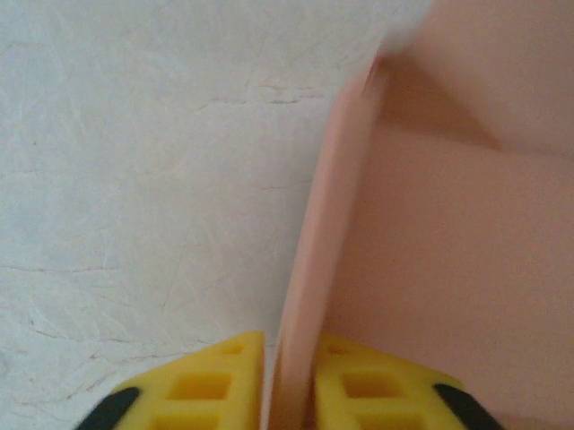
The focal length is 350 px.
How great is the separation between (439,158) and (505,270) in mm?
39

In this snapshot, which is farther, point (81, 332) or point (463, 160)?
point (81, 332)

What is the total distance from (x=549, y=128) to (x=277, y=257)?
0.283ft

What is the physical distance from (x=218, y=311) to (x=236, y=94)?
0.235 ft

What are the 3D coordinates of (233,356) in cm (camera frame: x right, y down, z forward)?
(-1.0, 3.0, 7.5)

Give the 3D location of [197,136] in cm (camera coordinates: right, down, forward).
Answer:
(-2.7, -2.6, 11.4)

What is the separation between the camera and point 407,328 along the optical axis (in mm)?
104

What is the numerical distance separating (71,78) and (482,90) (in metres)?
0.126

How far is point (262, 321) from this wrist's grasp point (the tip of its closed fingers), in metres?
0.027

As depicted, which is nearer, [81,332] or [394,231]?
[394,231]

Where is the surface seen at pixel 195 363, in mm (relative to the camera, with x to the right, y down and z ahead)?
(-18, 30, 72)

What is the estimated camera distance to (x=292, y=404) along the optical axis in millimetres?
69

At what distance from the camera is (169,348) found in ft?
0.399

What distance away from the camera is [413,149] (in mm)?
98

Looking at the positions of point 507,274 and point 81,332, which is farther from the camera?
point 81,332

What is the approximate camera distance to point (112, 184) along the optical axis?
117 millimetres

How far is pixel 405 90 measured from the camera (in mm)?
98

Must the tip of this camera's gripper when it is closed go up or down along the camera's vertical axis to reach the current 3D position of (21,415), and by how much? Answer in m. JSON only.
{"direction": "down", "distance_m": 0.038}

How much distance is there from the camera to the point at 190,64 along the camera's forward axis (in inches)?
4.39

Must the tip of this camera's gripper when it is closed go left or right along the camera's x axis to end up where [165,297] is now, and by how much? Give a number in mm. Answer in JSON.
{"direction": "left", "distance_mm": 41}

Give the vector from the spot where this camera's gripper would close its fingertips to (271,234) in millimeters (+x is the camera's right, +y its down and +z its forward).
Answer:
(-4, -29, 22)

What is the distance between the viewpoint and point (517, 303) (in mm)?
103

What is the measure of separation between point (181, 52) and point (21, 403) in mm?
138

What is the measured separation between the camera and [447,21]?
100 millimetres
